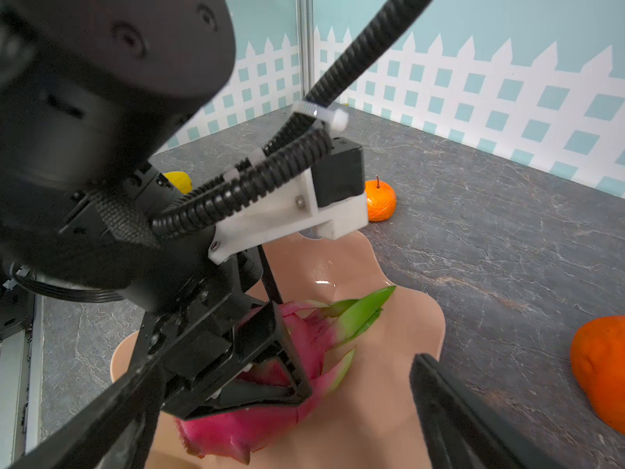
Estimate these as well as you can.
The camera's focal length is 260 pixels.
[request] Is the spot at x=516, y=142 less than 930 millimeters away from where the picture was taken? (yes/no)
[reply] yes
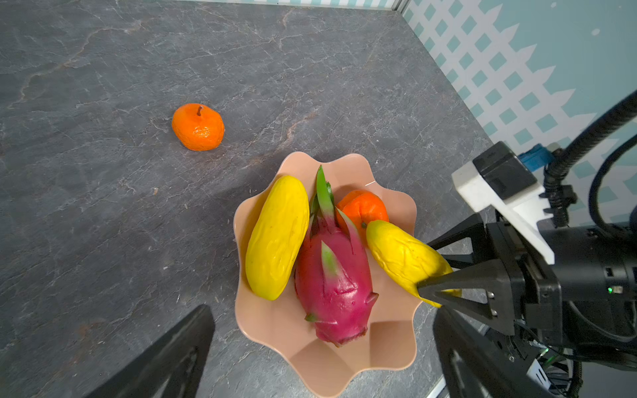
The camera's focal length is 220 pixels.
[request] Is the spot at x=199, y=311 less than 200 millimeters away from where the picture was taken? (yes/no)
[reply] yes
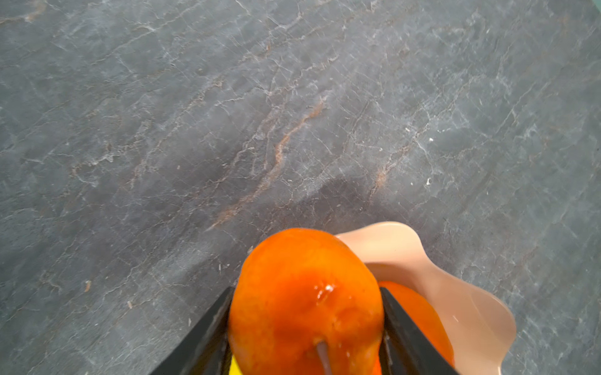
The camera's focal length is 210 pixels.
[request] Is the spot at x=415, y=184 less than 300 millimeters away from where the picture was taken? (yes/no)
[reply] yes
